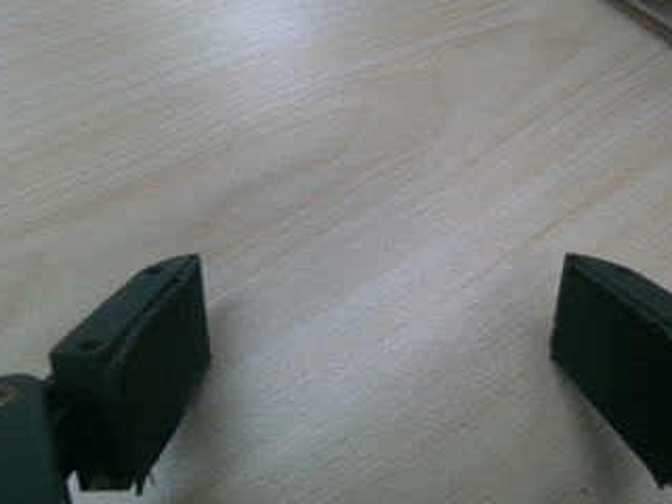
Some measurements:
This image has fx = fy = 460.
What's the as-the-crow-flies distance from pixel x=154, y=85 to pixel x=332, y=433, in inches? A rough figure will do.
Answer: 5
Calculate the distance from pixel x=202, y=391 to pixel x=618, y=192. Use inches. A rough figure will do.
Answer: 5
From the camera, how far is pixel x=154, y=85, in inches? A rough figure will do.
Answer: 6
